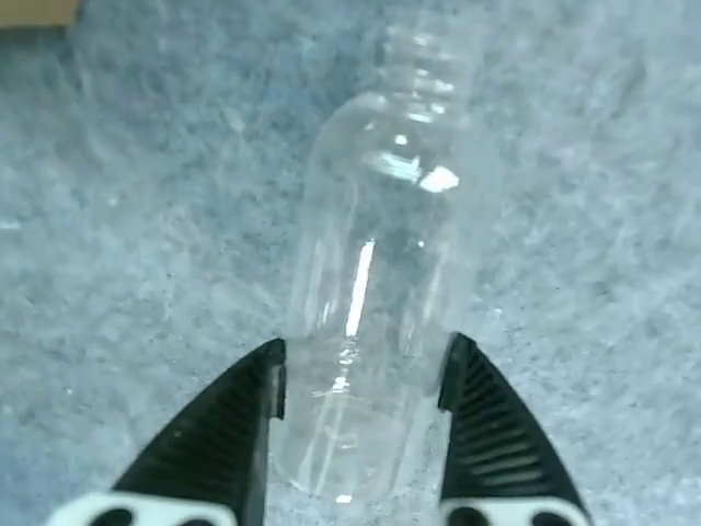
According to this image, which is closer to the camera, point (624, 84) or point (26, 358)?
point (624, 84)

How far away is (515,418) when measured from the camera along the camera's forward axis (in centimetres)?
9.6

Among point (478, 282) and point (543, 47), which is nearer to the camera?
point (543, 47)

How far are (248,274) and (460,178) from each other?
0.205 feet

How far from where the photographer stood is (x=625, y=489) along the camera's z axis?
0.166 metres

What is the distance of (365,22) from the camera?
0.106 metres

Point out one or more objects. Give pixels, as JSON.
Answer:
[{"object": "clear plastic bottle", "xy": [378, 230]}]

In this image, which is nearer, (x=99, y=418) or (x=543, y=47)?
(x=543, y=47)

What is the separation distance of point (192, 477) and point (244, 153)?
0.073m

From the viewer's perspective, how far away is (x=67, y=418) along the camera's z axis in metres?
0.163

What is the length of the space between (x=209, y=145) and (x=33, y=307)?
75mm

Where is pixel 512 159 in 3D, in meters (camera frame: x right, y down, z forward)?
(0.036, -0.025, 0.118)

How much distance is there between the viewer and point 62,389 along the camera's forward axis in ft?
0.516

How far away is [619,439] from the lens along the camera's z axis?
0.511ft

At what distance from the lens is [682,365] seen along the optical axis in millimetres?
142

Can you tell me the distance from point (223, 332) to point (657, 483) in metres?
0.150

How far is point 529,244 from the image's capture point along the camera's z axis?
127 mm

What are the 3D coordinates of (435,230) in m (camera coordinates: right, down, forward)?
(0.018, -0.008, 0.120)
